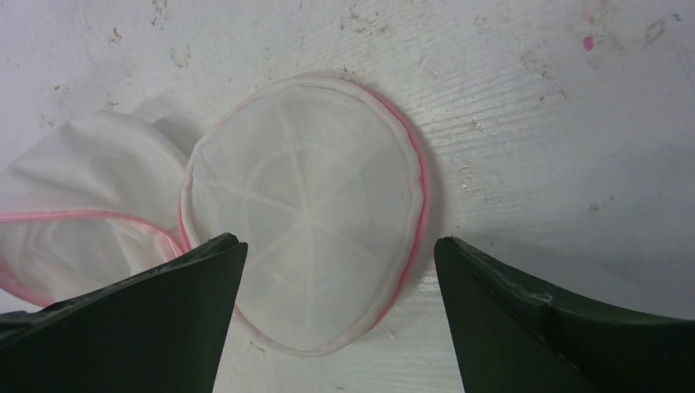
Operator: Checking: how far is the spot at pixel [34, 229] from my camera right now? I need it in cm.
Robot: 26.4 cm
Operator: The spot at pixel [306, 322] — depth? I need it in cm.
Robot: 22.3 cm
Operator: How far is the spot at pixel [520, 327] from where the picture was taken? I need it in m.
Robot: 0.077 m
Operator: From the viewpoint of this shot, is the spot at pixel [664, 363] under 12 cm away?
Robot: Yep
